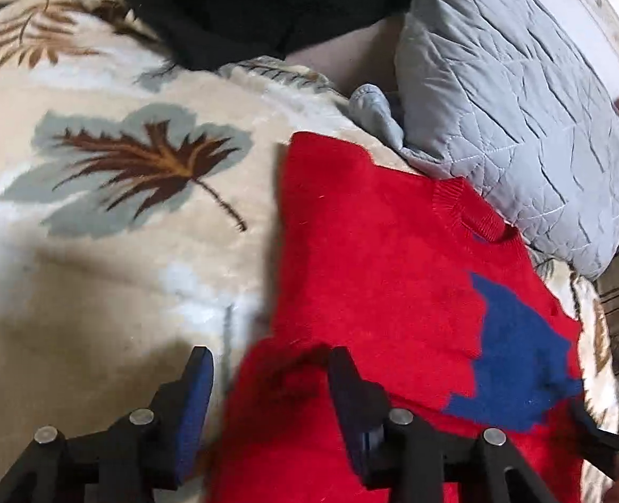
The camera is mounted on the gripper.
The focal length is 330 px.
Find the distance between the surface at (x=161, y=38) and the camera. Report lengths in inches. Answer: about 10.1in
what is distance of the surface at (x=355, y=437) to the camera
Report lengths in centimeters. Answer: about 7.6cm
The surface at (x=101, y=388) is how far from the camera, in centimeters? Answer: about 9.5cm
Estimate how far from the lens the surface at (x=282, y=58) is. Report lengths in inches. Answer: about 14.0in
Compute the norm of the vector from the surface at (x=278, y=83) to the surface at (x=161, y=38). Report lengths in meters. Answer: about 0.134m
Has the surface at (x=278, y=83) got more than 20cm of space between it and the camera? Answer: yes
